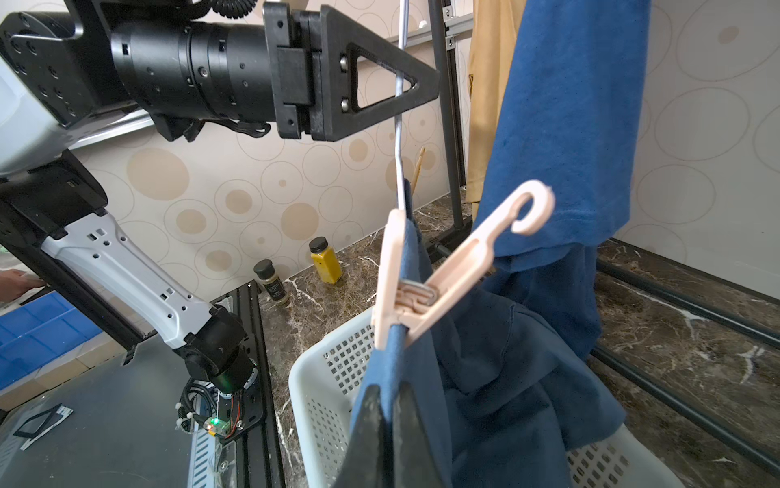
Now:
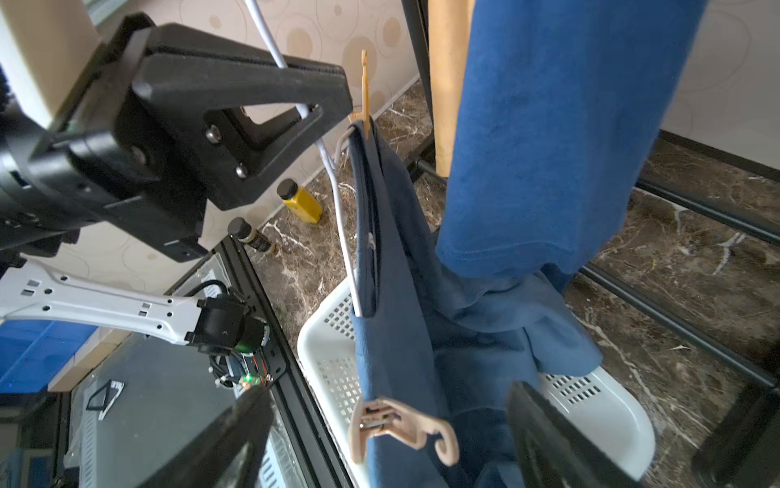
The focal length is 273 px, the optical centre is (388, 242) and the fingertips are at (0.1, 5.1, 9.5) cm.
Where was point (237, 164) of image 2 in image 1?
[346, 96]
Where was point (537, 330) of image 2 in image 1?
[555, 385]
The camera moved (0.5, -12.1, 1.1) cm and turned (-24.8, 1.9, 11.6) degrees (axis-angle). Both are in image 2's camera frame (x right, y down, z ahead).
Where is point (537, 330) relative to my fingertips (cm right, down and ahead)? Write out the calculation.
Match in image 1: (555, 385)
Lens distortion: small
Without the rotation = (555, 385) rotated by (24.8, -1.9, -11.6) degrees = (540, 225)
Parallax in y = 225 - 330 = -105 px
Pixels from centre = 225 - 242 = -17 px
Depth = (focal length * move down - pixels from centre * move ahead) / parallax = (273 * (-12.1) - (-17) * 1.1) / (-105) = (-3303.3 - (-18.7)) / (-105) = -3284.6 / (-105) = 31.3 cm
Right of the camera ≈ 17.1 cm
Down from the camera ≈ 9.5 cm
From the fingertips = (right, down, depth) - fingertips = (17.1, 9.5, 31.3) - (0.1, 5.1, 9.5) = (17.0, 4.4, 21.8) cm
Is that point where the fingertips would close? no
